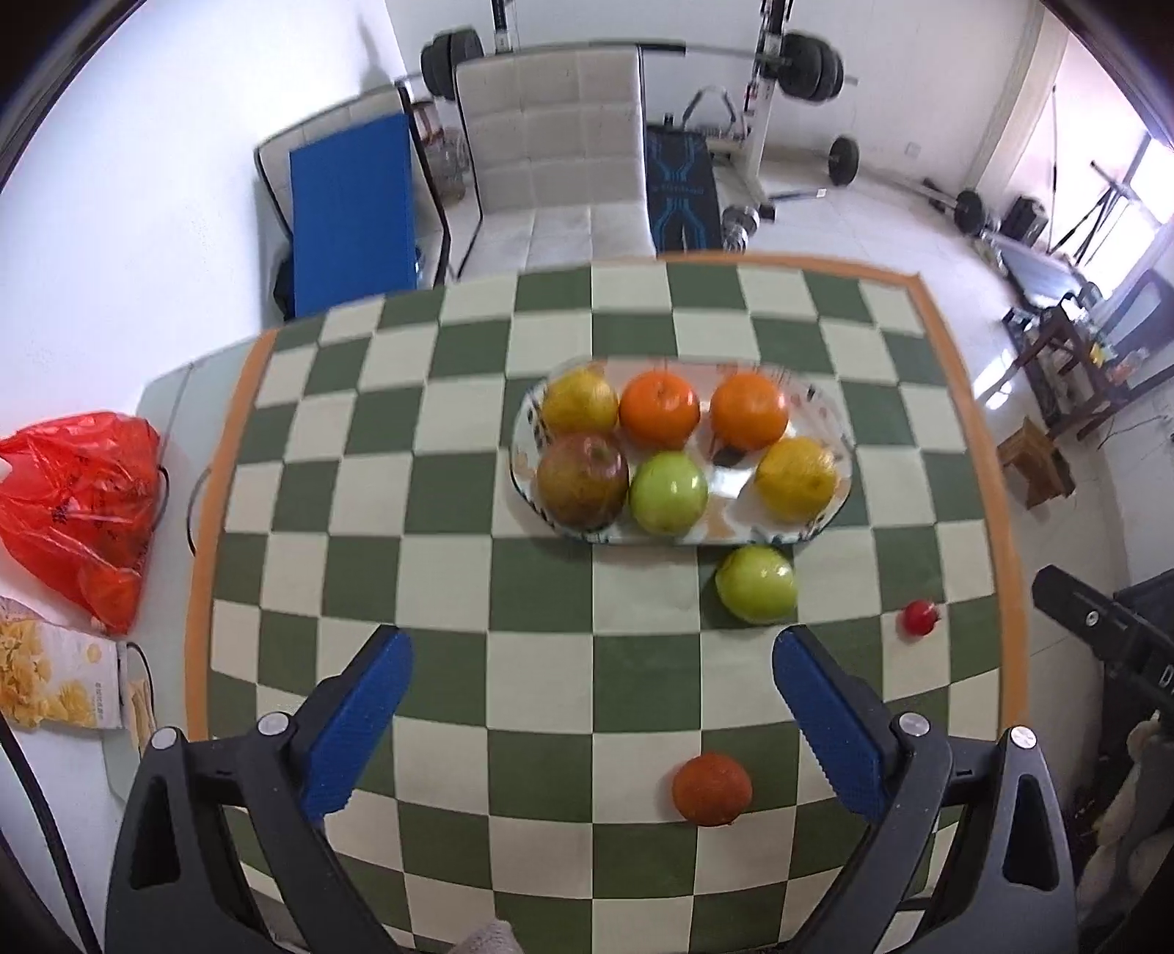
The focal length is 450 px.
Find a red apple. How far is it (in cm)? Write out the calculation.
Pixel: (582, 481)
Edge pixels: (570, 528), (593, 434)
Apparent size = √((593 - 570)² + (528 - 434)²) = 97 px
Real size ≈ 6.5 cm
Distance = focal length × real size / apparent size = 450 × 6.5 / 97 = 30.2 cm
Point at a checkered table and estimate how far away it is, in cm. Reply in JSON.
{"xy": [456, 505], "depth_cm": 35.8}
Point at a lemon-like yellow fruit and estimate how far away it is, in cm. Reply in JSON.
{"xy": [795, 478], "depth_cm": 28.3}
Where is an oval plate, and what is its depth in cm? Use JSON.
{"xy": [825, 410], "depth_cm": 34.1}
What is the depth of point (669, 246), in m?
1.25
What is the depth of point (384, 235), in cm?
74.4
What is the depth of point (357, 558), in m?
0.35
